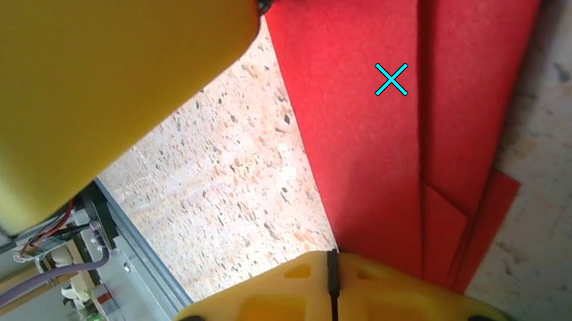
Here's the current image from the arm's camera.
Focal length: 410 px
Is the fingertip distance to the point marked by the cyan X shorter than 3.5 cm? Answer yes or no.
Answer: No
